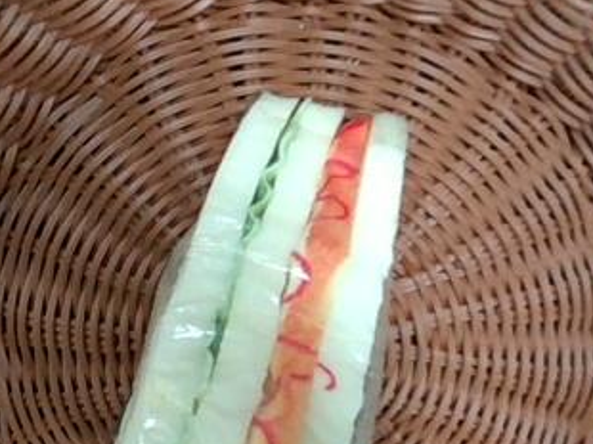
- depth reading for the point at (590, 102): 23.3 cm.
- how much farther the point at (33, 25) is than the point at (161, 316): 3.7 cm.
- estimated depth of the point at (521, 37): 22.7 cm.
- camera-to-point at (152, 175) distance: 24.0 cm.
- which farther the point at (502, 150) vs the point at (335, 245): The point at (502, 150).
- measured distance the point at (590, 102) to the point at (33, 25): 16.7 cm.
